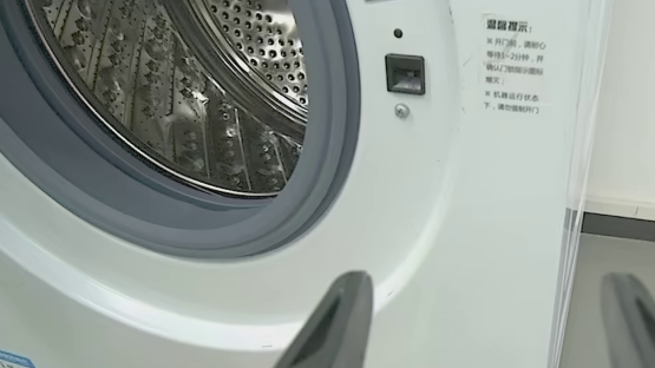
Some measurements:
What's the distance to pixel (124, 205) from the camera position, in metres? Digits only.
0.532
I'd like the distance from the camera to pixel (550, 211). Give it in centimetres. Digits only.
31.7
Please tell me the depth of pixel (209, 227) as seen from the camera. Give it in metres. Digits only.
0.487
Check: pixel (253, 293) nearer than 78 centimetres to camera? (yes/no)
Yes
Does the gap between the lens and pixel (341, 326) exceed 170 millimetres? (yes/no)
No
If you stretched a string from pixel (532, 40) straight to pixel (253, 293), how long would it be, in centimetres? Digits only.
31.8
